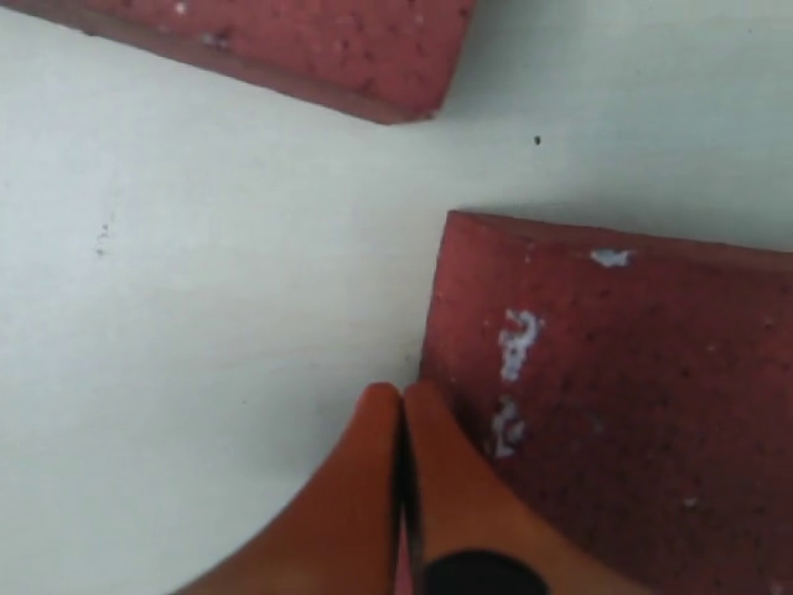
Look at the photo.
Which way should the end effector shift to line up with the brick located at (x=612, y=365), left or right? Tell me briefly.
I'm going with right.
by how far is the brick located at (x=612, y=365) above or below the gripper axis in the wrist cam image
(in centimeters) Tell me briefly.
2.0 cm up in the wrist view.
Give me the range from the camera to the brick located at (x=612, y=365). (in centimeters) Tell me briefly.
Approximately 10.4 cm.
